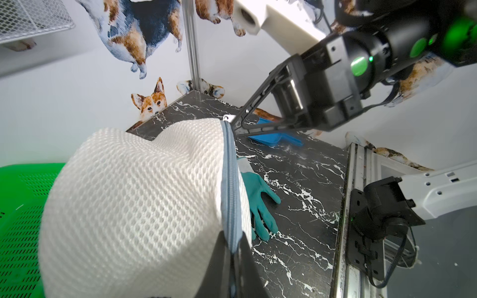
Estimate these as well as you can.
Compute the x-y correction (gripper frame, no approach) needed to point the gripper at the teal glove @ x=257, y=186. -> Right by 0.068m; down by 0.221m.
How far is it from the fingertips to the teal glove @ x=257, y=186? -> Approximately 0.385m.
